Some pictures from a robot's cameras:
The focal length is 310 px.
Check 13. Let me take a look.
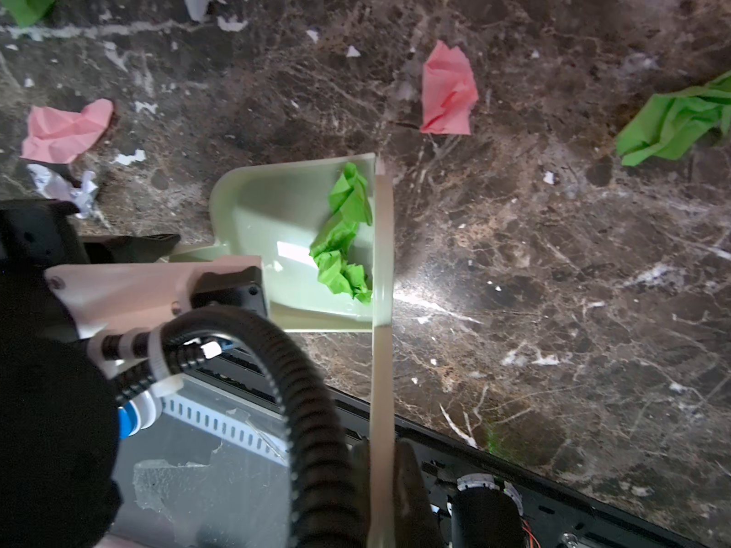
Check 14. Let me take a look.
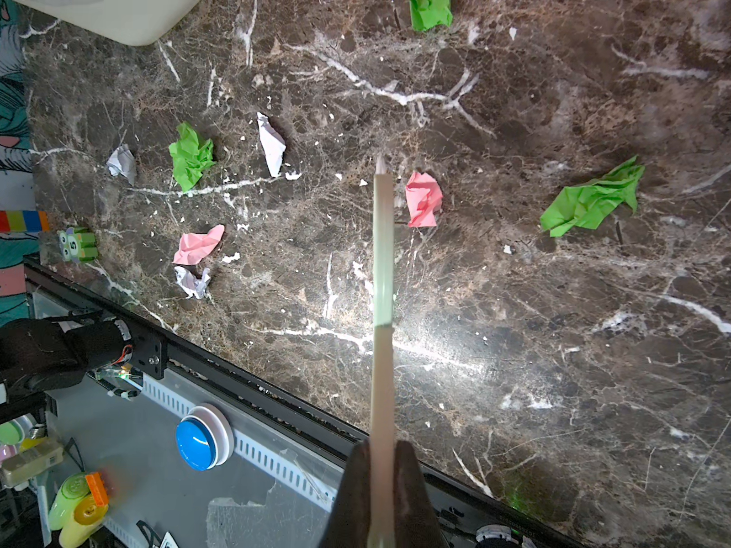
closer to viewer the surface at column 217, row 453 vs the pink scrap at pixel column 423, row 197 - the pink scrap at pixel column 423, row 197
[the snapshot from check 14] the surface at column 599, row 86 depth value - 22.3 centimeters
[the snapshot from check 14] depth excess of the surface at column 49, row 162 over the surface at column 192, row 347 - 8.3 centimeters
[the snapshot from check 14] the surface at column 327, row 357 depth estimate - 36.0 centimeters
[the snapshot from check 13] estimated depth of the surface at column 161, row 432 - 38.3 centimeters
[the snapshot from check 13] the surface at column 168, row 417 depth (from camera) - 37.0 centimeters
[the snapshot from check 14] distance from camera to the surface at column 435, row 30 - 26.5 centimeters
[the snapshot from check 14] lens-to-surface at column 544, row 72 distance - 23.5 centimeters
